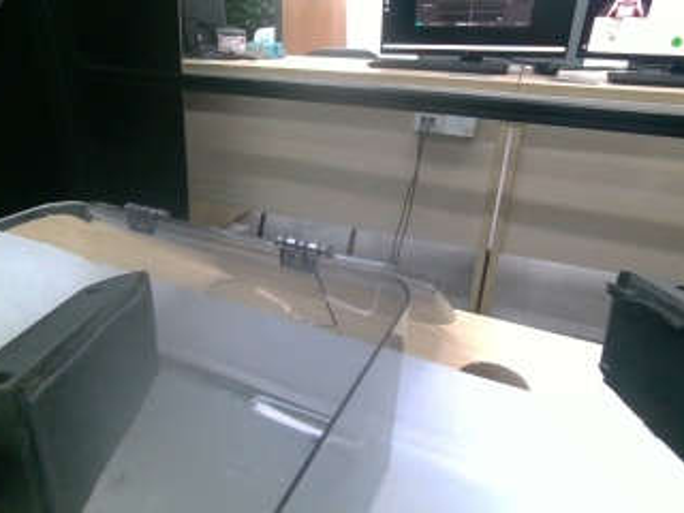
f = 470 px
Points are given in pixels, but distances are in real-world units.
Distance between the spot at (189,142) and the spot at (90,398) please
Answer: Approximately 5.6ft.
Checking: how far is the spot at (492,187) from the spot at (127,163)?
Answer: Approximately 3.5ft.
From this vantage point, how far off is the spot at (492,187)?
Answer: Approximately 4.4ft.
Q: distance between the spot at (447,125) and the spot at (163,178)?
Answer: Approximately 2.7ft.
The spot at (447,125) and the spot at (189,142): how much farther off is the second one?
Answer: Approximately 1.2ft.
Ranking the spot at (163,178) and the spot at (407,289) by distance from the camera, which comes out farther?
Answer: The spot at (163,178).
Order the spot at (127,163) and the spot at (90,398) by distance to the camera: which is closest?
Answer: The spot at (90,398).
